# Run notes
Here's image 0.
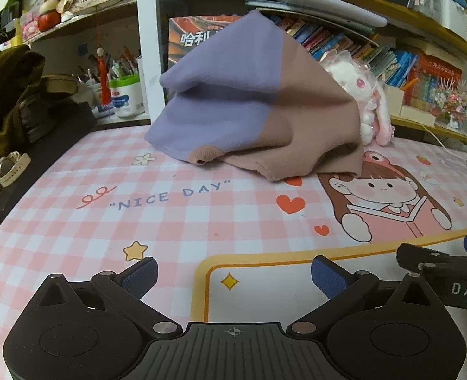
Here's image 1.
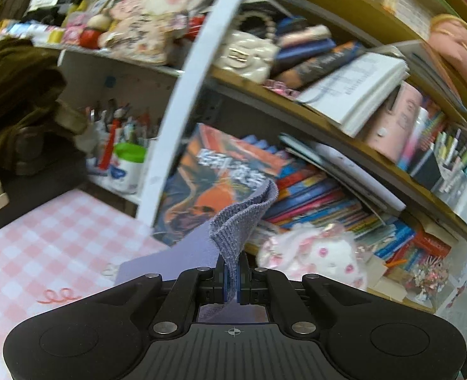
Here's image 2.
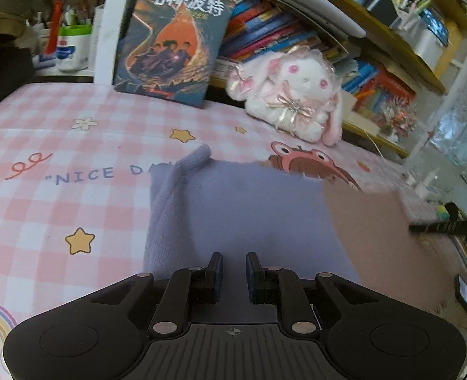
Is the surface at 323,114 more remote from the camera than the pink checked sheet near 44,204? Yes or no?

yes

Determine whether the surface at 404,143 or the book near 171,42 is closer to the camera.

The book near 171,42 is closer.

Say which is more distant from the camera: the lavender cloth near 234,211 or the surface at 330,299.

Probably the lavender cloth near 234,211.

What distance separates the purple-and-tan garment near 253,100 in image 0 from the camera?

That's 14.6 in.

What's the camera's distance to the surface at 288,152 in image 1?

Its depth is about 17.6 in.

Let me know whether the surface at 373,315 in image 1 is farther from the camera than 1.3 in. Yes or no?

yes

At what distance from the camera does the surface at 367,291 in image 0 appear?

The surface at 367,291 in image 0 sits about 2.9 in away.

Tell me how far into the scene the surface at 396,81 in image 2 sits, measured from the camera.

Close to 21.4 in.

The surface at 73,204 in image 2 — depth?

Looks like 6.9 in.

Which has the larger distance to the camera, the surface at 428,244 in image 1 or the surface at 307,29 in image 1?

The surface at 428,244 in image 1 is more distant.

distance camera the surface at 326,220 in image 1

Maybe 19.8 in.

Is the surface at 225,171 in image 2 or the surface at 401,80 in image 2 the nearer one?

Looks like the surface at 225,171 in image 2.

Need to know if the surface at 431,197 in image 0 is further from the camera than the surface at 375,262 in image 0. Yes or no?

yes

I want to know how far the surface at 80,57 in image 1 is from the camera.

It's 19.0 in away.

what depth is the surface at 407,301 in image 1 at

19.6 in.

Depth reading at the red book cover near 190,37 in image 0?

14.7 in.

